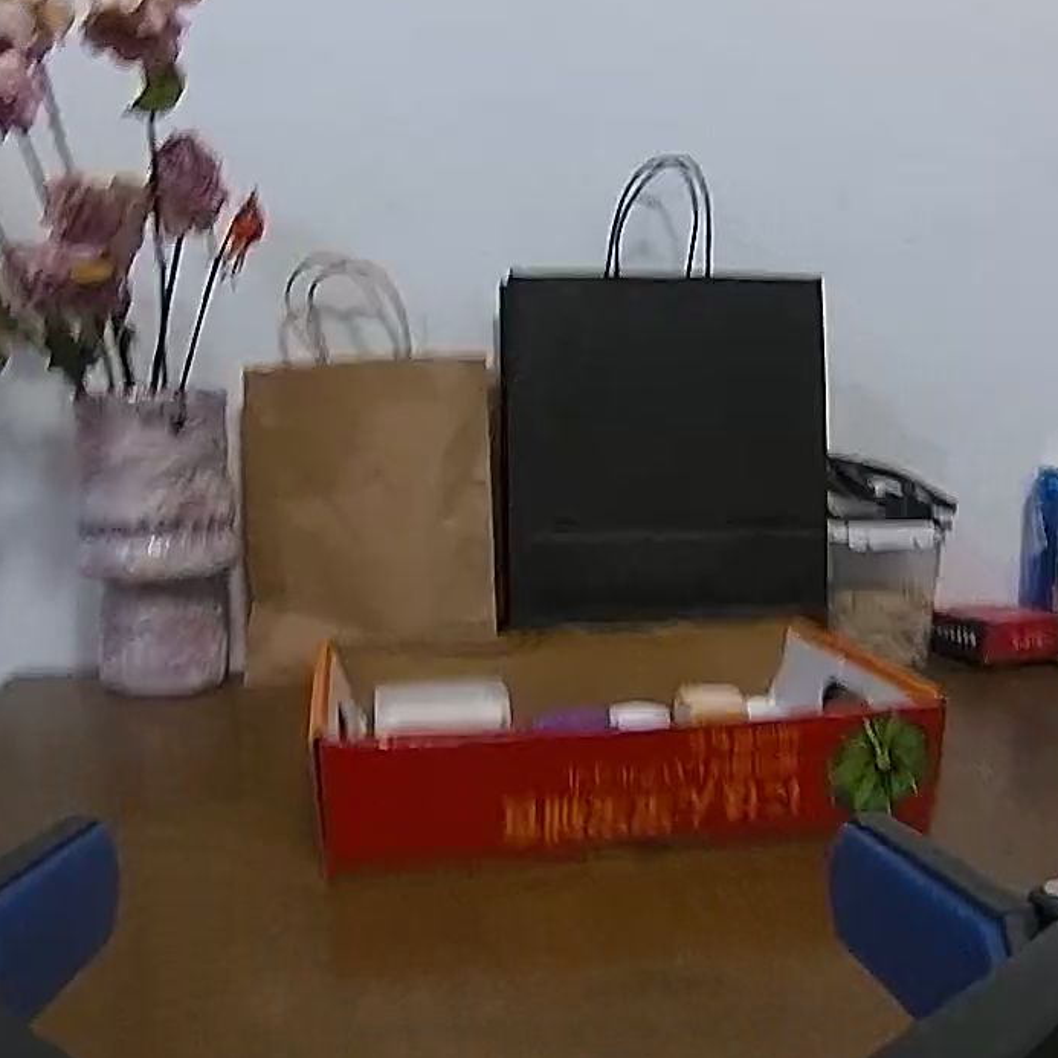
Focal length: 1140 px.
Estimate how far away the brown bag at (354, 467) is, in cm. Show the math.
Real size ~ 20.9 cm
Edge pixels: (242, 471), (489, 464)
Size in the image = sqrt((489 - 242)**2 + (471 - 464)**2) = 247 px
Distance = focal length * real size / size in the image = 1140 * 20.9 / 247 = 96.5 cm
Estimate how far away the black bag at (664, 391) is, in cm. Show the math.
Real size ~ 25.9 cm
Edge pixels: (501, 393), (825, 390)
Size in the image = sqrt((825 - 501)**2 + (393 - 390)**2) = 324 px
Distance = focal length * real size / size in the image = 1140 * 25.9 / 324 = 91.1 cm
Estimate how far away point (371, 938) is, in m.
0.475
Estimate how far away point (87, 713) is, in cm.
82.8
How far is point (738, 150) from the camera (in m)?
0.961
